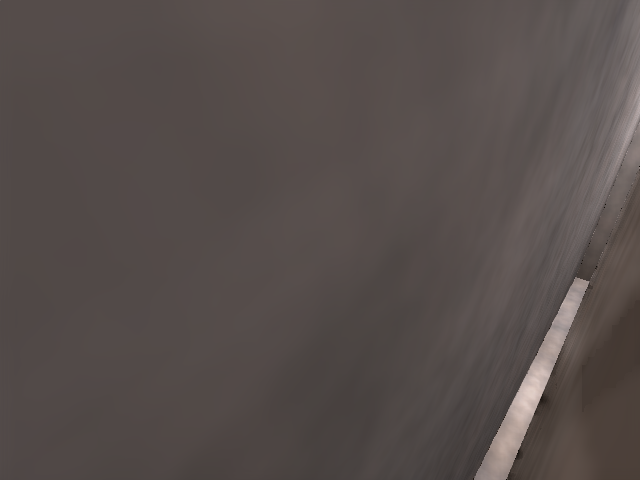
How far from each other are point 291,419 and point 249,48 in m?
0.132

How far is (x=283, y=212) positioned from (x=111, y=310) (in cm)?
4.9

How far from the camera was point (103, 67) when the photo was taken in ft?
0.191

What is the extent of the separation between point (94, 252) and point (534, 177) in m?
0.380

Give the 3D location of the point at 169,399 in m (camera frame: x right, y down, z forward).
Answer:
(-0.039, 0.042, 0.092)

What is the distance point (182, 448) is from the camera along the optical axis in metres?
0.101

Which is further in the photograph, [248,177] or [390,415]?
[390,415]

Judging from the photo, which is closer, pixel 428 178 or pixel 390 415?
pixel 428 178

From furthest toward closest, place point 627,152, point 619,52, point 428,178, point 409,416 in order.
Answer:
1. point 627,152
2. point 619,52
3. point 409,416
4. point 428,178

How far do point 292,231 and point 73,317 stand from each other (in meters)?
0.058

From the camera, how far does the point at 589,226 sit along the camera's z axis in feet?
5.035

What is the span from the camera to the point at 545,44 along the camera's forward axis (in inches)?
9.17

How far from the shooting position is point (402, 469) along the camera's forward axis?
32.3 centimetres

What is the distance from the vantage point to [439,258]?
0.213m

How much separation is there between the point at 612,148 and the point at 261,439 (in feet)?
4.302

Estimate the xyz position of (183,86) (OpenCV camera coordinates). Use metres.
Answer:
(-0.027, -0.030, 0.069)

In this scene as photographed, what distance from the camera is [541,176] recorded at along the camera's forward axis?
36.8 centimetres

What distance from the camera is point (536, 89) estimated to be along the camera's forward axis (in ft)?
0.824

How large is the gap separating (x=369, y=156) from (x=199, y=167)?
66 millimetres

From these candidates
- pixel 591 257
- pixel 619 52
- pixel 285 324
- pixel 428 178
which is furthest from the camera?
pixel 591 257

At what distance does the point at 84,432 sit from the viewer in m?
0.077

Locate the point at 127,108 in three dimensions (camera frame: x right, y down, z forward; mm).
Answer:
(-35, -24, 63)

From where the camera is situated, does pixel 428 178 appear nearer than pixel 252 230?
No
